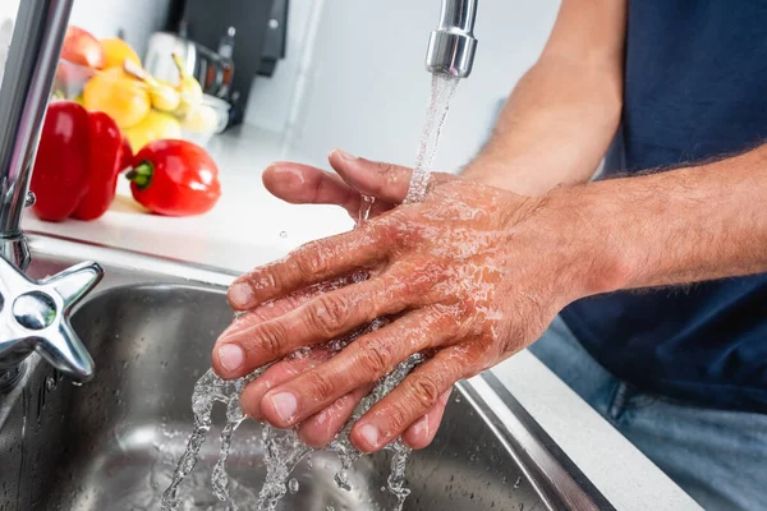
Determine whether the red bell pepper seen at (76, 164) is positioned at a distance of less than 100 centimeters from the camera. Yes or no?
yes
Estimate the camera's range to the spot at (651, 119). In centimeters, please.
94.1 centimeters
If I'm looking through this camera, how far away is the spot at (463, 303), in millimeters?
627 millimeters
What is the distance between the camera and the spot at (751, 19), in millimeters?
878 millimeters
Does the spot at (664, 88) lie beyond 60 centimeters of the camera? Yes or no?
yes
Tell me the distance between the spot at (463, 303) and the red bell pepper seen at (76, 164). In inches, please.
15.8 inches
